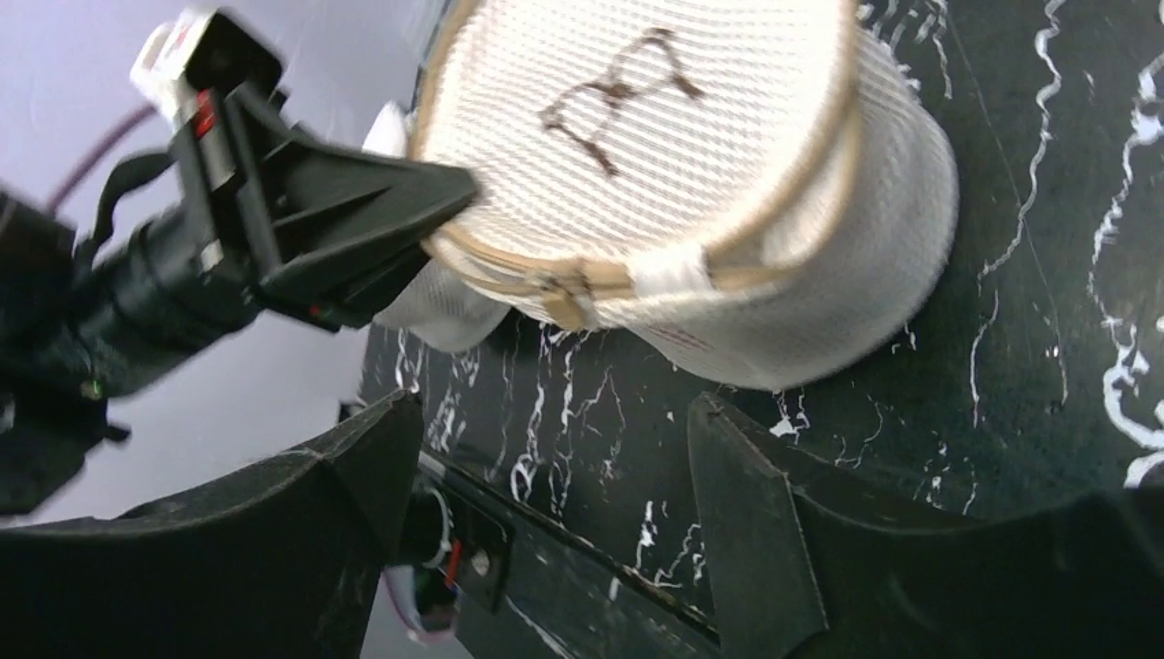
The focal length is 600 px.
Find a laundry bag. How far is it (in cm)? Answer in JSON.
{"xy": [700, 144], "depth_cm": 18.9}
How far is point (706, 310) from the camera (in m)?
0.187
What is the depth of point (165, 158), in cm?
26.5
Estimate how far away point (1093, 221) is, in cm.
21.3
